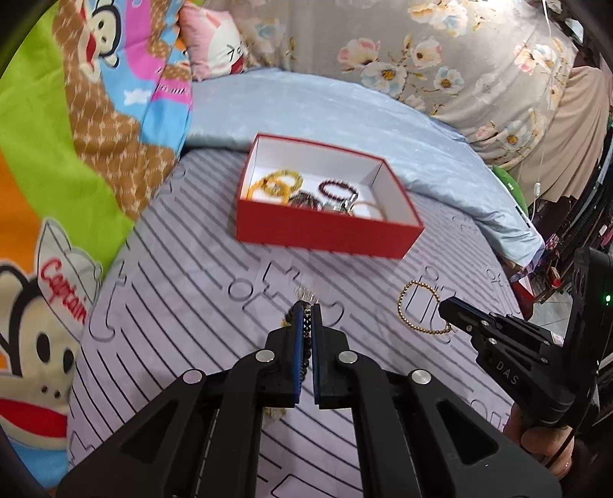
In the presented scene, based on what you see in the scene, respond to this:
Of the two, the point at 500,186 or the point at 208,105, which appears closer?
the point at 208,105

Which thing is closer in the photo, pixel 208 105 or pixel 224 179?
pixel 224 179

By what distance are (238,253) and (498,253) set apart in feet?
2.295

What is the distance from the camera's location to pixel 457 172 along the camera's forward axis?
606 millimetres

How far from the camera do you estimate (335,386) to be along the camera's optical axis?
0.066m

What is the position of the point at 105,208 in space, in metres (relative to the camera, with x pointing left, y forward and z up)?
(0.260, 0.219, 0.052)

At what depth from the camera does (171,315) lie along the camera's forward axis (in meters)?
0.195

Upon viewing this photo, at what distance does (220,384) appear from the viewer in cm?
6.5

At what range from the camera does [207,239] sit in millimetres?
262

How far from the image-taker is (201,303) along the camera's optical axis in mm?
212

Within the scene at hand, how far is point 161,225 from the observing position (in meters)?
0.256

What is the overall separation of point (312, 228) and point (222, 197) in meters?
0.147

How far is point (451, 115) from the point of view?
94.0cm

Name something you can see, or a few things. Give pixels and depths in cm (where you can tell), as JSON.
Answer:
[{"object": "striped sheet", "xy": [184, 284], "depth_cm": 21.9}, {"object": "gold bead bracelet", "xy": [422, 308]}]

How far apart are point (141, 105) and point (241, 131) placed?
0.695ft

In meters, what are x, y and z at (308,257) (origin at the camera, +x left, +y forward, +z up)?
(-0.002, 0.283, -0.010)

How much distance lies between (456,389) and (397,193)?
0.296m
